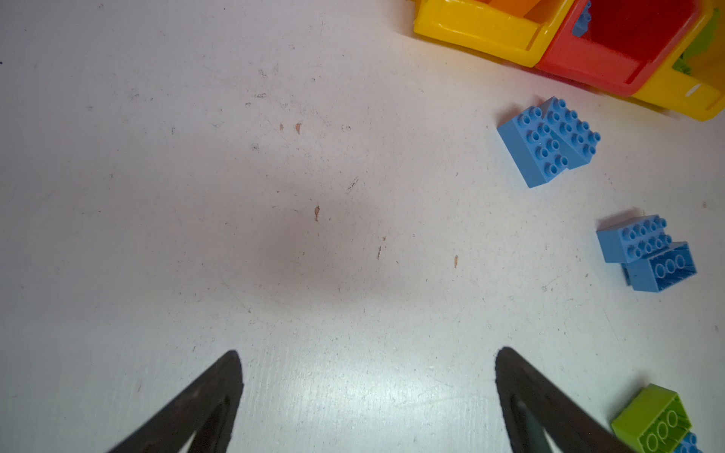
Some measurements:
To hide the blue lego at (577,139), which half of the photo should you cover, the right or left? Right.
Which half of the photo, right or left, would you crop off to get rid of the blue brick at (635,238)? Right.
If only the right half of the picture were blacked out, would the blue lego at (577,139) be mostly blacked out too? Yes.
